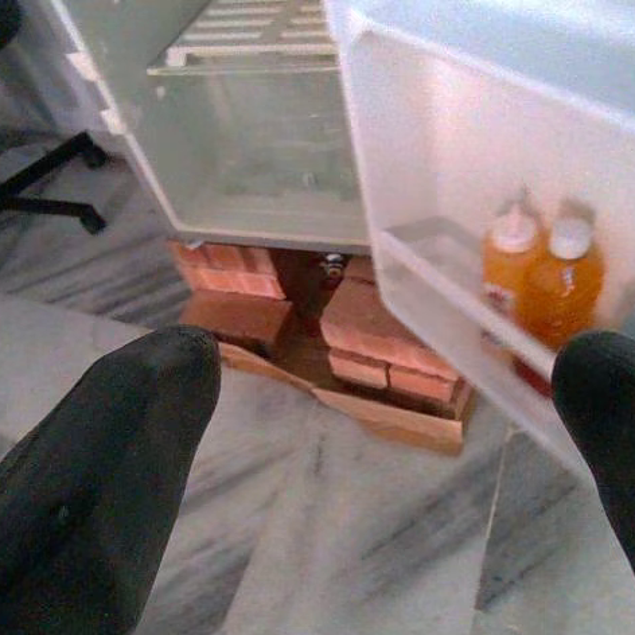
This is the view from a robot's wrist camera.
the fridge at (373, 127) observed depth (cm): 49.4
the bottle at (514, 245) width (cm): 5.3
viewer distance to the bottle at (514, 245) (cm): 48.5
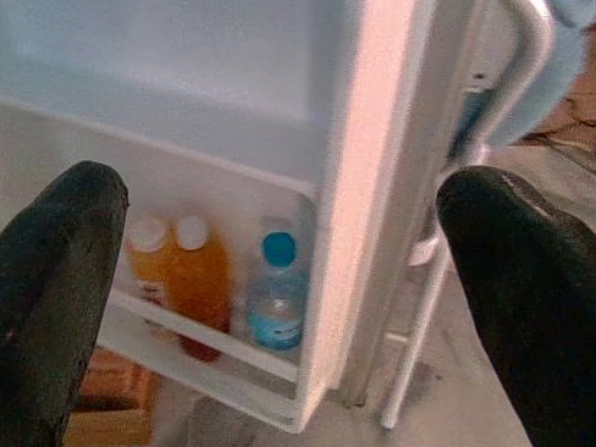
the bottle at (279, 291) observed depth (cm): 44.6
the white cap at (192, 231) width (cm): 3.2
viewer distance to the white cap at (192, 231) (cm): 47.9
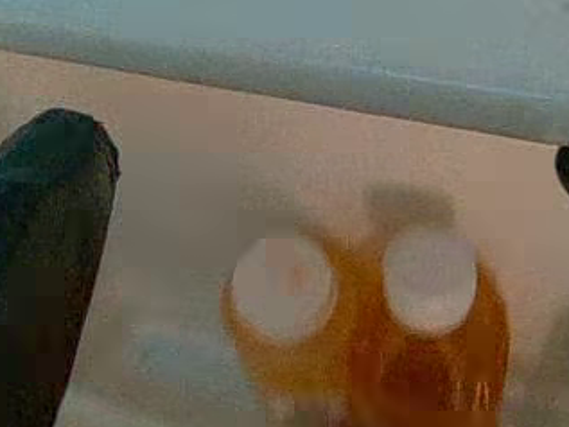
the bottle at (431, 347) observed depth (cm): 21.9
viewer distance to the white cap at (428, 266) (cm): 21.3
